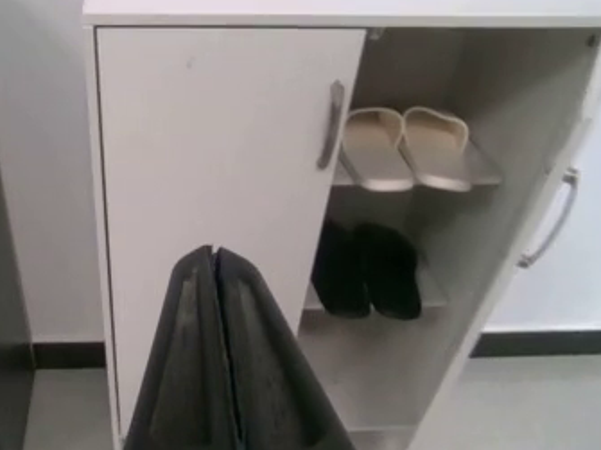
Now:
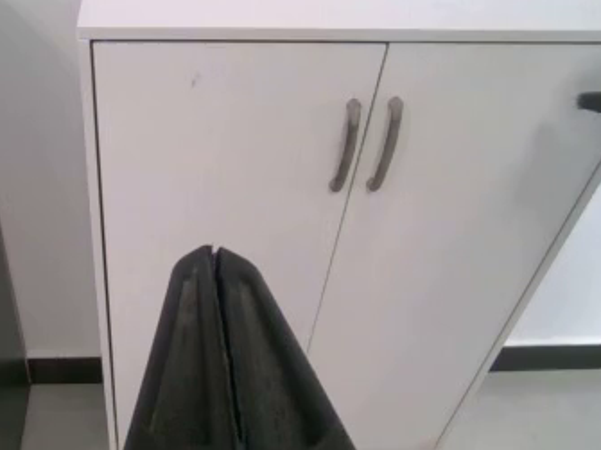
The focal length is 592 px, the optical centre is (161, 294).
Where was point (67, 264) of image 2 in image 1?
[71, 251]
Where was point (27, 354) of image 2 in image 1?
[32, 338]
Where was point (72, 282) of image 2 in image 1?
[76, 268]
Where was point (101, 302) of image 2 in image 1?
[103, 276]
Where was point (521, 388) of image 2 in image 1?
[506, 374]
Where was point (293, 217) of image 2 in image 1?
[282, 195]
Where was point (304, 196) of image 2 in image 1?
[291, 174]
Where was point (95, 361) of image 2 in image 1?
[99, 345]
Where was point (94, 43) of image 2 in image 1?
[97, 29]
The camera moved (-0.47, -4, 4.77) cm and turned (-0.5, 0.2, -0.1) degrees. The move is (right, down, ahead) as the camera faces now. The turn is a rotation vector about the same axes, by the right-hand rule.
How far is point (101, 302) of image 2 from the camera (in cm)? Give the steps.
In image 1: (103, 276)
Lens distortion: small
Corrected for the turn = (103, 276) rotated by (0.5, -0.2, 0.1) degrees = (101, 271)
Shift in y = 271 - 302 = -31 px
Pixels from centre = 271 - 294 = -23 px
Depth = (focal length * move down - pixels from centre * move ahead) / shift = (592 * (-4) - (-23) * 4.77) / (-31) = (-2368 - (-109.71)) / (-31) = -2258.29 / (-31) = 72.8 cm
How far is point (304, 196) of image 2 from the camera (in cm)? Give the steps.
In image 1: (291, 174)
Lens distortion: small
Corrected for the turn = (291, 174) rotated by (0.5, -0.2, 0.1) degrees = (289, 169)
Shift in y = 169 - 196 = -27 px
Pixels from centre = 169 - 294 = -125 px
Depth = (focal length * move down - pixels from centre * move ahead) / shift = (592 * (-4) - (-125) * 4.77) / (-27) = (-2368 - (-596.25)) / (-27) = -1771.75 / (-27) = 65.6 cm
